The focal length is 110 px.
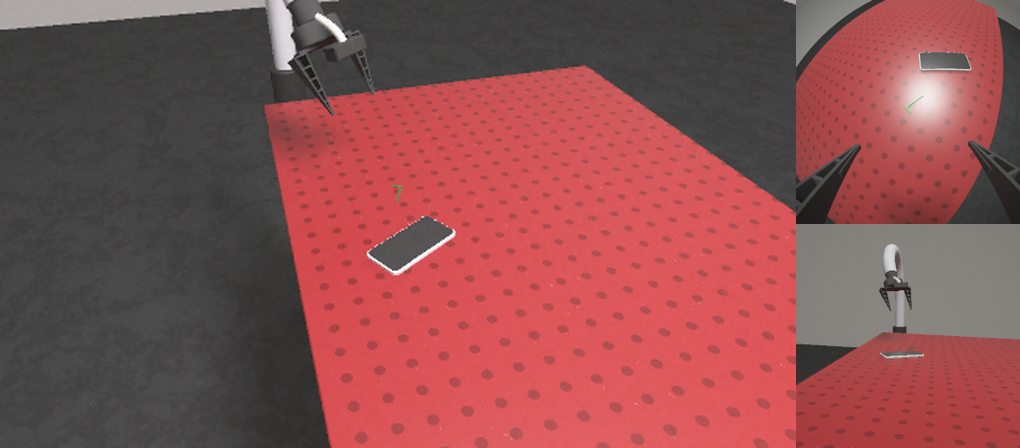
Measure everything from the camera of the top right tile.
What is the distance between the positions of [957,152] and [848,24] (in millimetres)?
835

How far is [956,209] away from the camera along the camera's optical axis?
0.164 meters

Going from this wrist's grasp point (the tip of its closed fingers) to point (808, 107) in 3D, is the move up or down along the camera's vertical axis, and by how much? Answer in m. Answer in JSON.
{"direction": "up", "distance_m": 0.043}

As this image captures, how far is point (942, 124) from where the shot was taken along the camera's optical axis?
231 mm

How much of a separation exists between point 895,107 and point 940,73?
0.146m

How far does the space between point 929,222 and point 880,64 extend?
0.440 m

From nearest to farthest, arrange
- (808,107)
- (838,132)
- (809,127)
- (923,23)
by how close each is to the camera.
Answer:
(838,132)
(809,127)
(808,107)
(923,23)

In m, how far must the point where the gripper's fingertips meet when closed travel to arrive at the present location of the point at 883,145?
0.167

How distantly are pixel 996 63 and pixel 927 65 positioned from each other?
24.2cm

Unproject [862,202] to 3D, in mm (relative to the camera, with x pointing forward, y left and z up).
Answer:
(194, 113, -218)

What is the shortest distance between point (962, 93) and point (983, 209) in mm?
1470

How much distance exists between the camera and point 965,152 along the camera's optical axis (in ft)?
0.674

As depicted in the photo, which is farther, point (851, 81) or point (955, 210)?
point (851, 81)

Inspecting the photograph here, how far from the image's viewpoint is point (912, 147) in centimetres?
22.5

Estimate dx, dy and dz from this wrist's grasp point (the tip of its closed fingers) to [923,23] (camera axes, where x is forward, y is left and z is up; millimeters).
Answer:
(278, -58, 393)

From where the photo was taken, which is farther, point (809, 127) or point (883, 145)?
point (809, 127)

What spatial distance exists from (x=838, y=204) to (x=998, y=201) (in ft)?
5.262

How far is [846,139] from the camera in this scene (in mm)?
249

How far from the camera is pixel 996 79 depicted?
0.247 m

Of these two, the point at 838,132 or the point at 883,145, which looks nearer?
the point at 883,145

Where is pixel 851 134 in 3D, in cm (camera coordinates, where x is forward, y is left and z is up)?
(25.1, 14.0, -5.5)

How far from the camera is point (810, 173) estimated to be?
8.98 inches

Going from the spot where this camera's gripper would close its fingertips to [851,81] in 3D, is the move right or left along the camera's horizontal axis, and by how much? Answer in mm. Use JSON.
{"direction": "left", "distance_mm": 179}

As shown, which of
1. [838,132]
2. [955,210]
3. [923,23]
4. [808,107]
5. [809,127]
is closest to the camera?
[955,210]

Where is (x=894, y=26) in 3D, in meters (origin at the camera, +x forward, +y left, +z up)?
(0.381, 0.063, 0.369)

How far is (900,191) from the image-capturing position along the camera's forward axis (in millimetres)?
197

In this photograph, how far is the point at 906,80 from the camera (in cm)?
27.7
